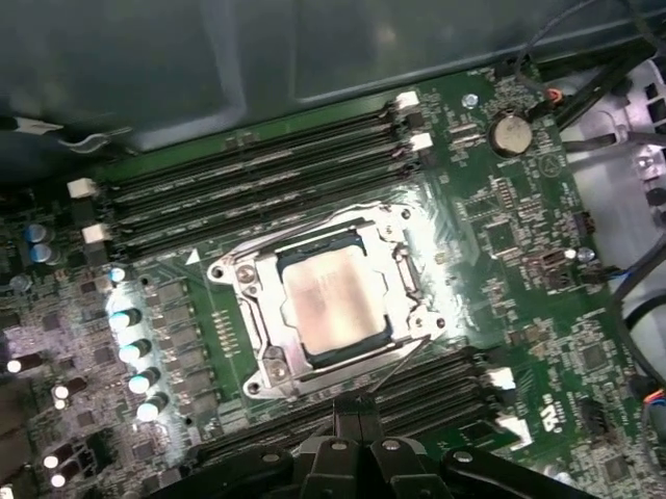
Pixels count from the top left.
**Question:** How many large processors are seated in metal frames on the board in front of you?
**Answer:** There is one.

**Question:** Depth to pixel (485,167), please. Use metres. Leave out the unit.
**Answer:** 0.212

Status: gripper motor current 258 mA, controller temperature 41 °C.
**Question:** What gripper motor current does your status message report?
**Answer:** The gripper motor current is 258 mA.

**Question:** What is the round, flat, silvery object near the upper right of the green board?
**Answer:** It is a coin cell battery.

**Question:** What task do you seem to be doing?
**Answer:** Working on a computer motherboard's CPU socket

